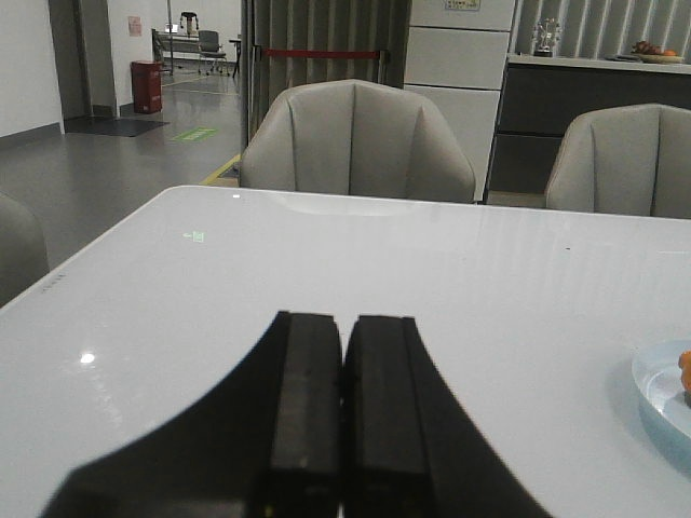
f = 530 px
How far is the spot at pixel (43, 437) from me, looking through this camera? Reply in plain English. The camera sees the spot at pixel (43, 437) at a depth of 0.354 m.
Not the pixel distance, the real one: how far is the spot at pixel (1, 230) from the spot at pixel (287, 370)? Reply in plain English. The spot at pixel (1, 230) and the spot at pixel (287, 370) are 0.745 m apart.
More than 0.03 m between the camera and the spot at pixel (292, 455)? Answer yes or no. yes
The spot at pixel (83, 469) — depth? Reply in plain English. The image puts the spot at pixel (83, 469) at a depth of 0.065 m.
Estimate depth: the spot at pixel (1, 230). Reply in plain English. The spot at pixel (1, 230) is at a depth of 0.695 m.
